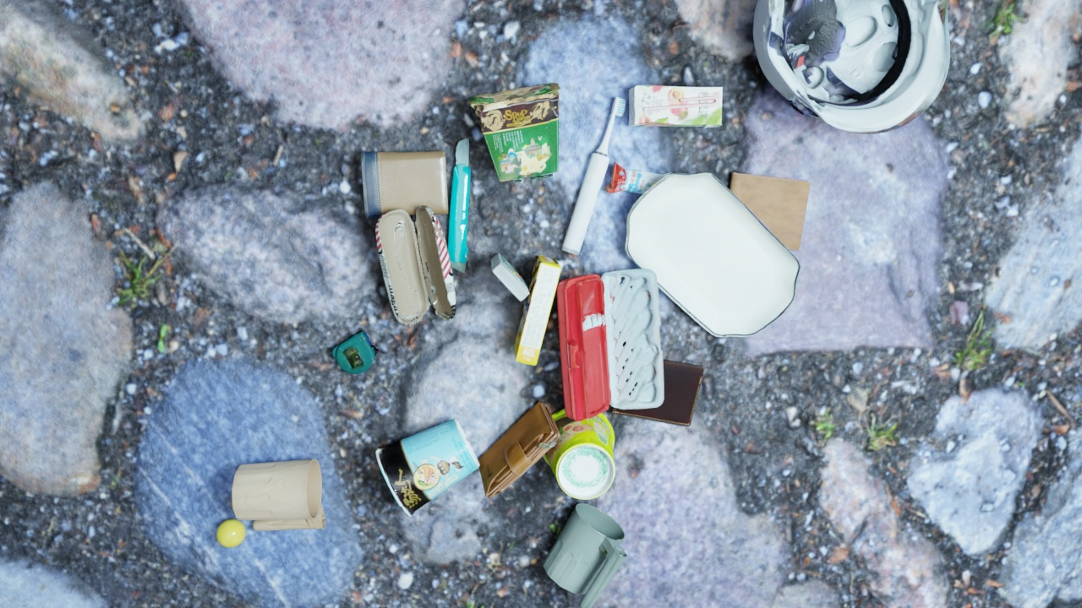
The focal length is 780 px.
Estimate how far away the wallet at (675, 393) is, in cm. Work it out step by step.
Opposite edges: (612, 408), (691, 423)
Real span ≈ 11.7 cm
Span in pixels = √((691 - 612)² + (423 - 408)²) = 80 px
Depth = focal length · real span / span in pixels = 780 · 11.7 / 80 = 114.1 cm
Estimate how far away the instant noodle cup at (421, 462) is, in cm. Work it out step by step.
Opposite edges: (386, 485), (469, 442)
Real span ≈ 13.1 cm
Span in pixels = √((469 - 386)² + (485 - 442)²) = 93 px
Depth = focal length · real span / span in pixels = 780 · 13.1 / 93 = 109.9 cm
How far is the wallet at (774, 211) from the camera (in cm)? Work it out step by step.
Opposite edges: (729, 188), (807, 200)
Real span ≈ 11.2 cm
Span in pixels = √((807 - 729)² + (200 - 188)²) = 79 px
Depth = focal length · real span / span in pixels = 780 · 11.2 / 79 = 110.6 cm
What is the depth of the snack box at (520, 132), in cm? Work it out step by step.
Opposite edges: (514, 89), (514, 181)
Real span ≈ 12.0 cm
Span in pixels = 181 - 89 = 92 px
Depth = focal length · real span / span in pixels = 780 · 12.0 / 92 = 101.7 cm
